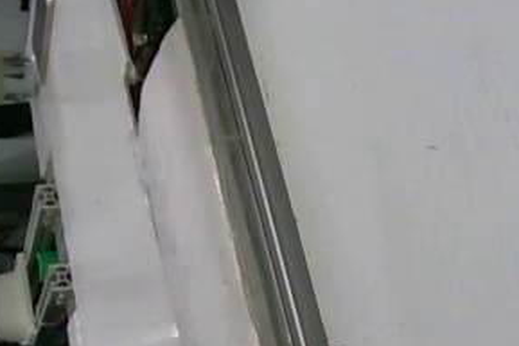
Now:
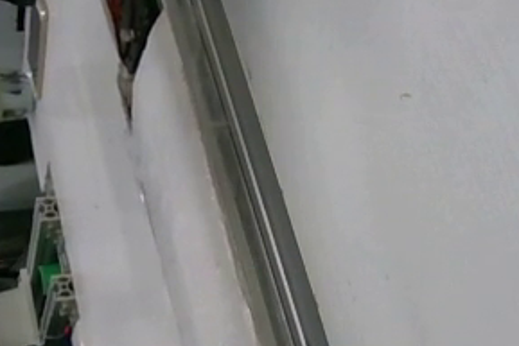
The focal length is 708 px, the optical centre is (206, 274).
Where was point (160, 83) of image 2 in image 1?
[171, 90]
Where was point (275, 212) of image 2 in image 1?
[287, 238]
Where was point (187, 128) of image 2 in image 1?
[198, 140]
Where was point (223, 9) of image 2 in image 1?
[241, 25]
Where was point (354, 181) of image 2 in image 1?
[372, 221]
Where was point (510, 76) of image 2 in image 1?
out of view
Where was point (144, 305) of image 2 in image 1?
[145, 307]
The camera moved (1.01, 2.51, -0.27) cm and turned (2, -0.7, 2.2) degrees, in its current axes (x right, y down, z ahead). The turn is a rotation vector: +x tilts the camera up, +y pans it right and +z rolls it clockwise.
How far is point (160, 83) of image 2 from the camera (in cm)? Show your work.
Same point in image 1: (171, 90)
Lens distortion: small
Without the rotation = (171, 90) rotated by (-2, 0.7, -2.2) degrees = (173, 118)
Disparity in y = 118 − 83 = 35 px
Pixels from centre = 118 − 274 = -156 px
Depth = (focal length × move down − pixels from centre × move ahead) ÷ disparity = (708 × 2.51 − (-156) × (-0.27)) ÷ 35 = (1777.08 − 42.12) ÷ 35 = 1734.96 ÷ 35 = 49.6 cm
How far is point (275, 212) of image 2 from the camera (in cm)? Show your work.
Same point in image 1: (287, 238)
Lens distortion: small
Without the rotation = (287, 238) rotated by (-2, 0.7, -2.2) degrees = (295, 259)
Disparity in y = 259 − 212 = 47 px
Pixels from centre = 259 − 274 = -15 px
Depth = (focal length × move down − pixels from centre × move ahead) ÷ disparity = (708 × 2.51 − (-15) × (-0.27)) ÷ 47 = (1777.08 − 4.05) ÷ 47 = 1773.03 ÷ 47 = 37.7 cm
